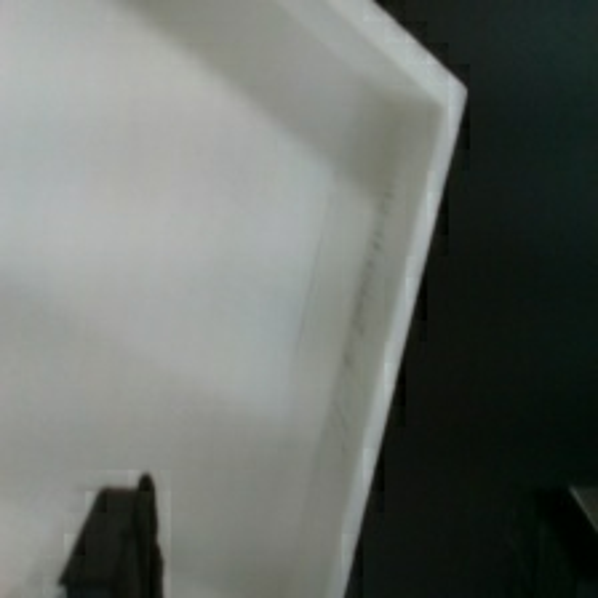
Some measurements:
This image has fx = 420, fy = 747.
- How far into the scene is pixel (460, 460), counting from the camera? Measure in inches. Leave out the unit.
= 6.7
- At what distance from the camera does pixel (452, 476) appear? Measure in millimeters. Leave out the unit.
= 170
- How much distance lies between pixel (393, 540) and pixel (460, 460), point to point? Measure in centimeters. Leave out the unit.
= 3.2
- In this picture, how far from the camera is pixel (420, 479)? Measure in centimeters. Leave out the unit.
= 16.7
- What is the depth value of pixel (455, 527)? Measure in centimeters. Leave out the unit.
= 17.2
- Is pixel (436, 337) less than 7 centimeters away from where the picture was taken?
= No.
